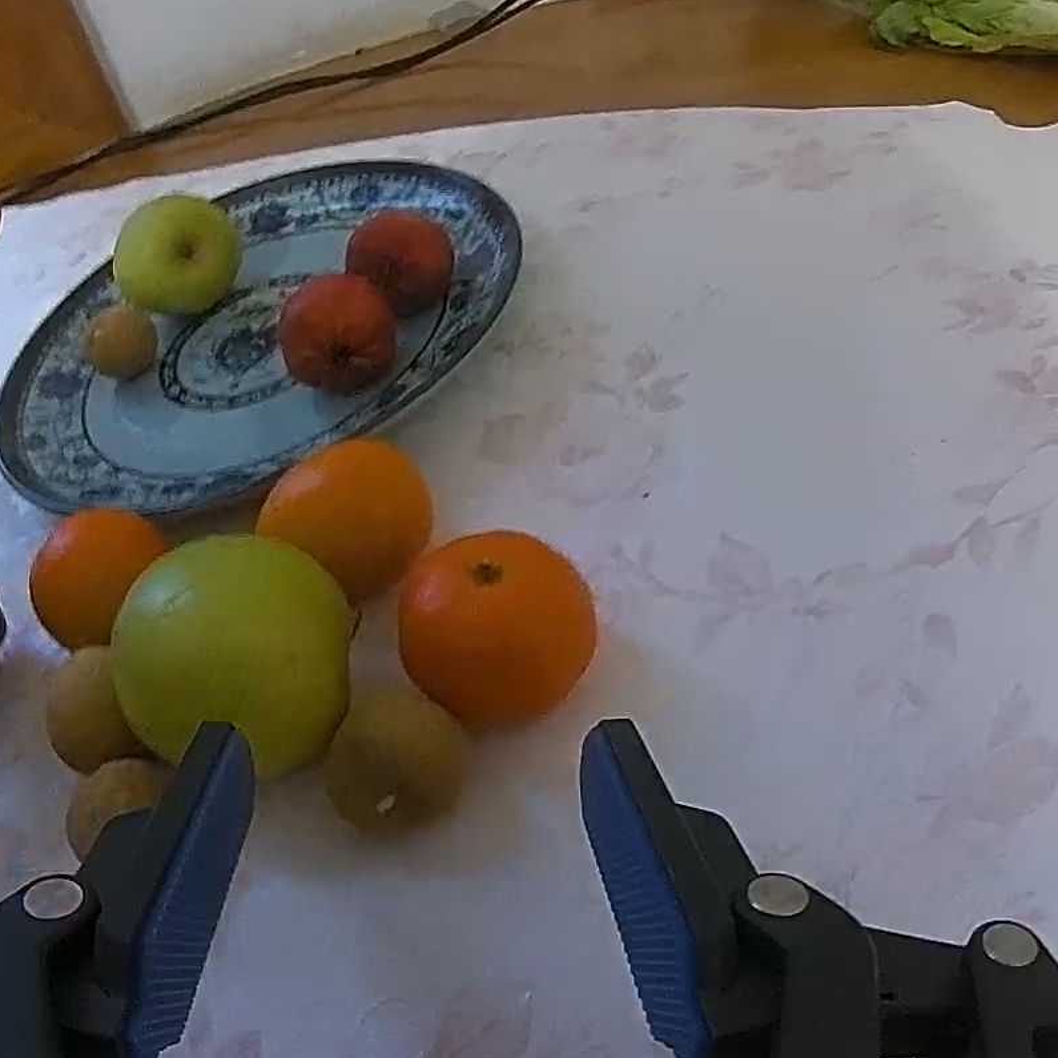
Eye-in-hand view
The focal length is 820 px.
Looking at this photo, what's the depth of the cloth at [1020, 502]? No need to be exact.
It's about 6 inches away.
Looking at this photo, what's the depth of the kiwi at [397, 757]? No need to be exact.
It's about 5 inches away.
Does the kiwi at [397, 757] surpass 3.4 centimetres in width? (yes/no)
no
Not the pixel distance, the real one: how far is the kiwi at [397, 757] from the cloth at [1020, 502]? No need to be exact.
They're about 6 inches apart.
